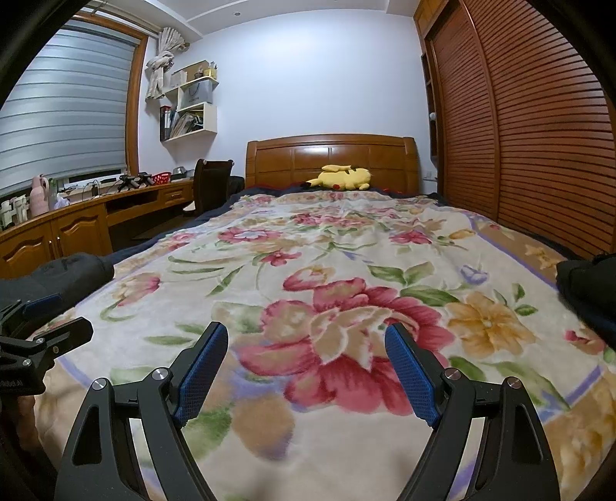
direct distance pixel (404, 123)–pixel (401, 88) (m)	0.3
pixel (401, 88) depth (m)	1.5
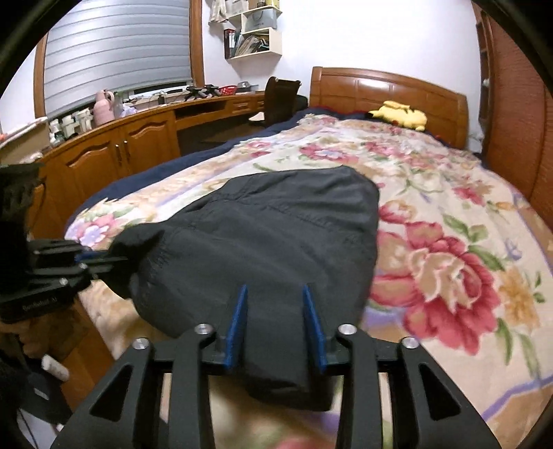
direct distance pixel (322, 72)–pixel (368, 105) (m)	0.5
pixel (336, 62) depth (m)	1.3
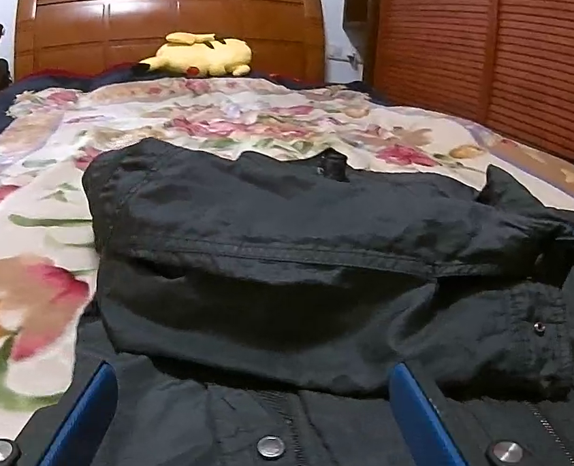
direct distance pixel (178, 269)–pixel (8, 19) (m)	1.8
pixel (178, 269) depth (m)	0.2
